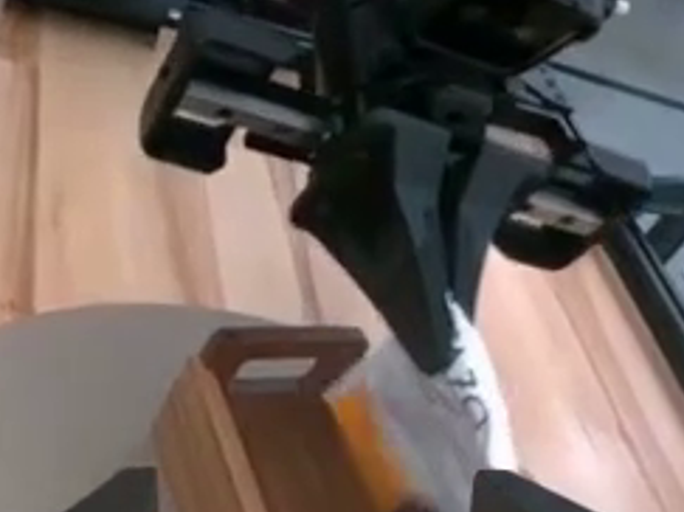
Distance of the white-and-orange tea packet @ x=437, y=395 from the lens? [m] Looks like 0.284 m.
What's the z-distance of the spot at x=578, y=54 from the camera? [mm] Estimated at 3360 mm.
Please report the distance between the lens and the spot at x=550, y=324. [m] Roughly 0.551 m from the viewpoint.
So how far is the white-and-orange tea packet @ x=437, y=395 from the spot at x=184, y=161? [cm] I get 11.5 cm.
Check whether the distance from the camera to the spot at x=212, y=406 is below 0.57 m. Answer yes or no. Yes
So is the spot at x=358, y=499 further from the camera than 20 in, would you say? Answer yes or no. No
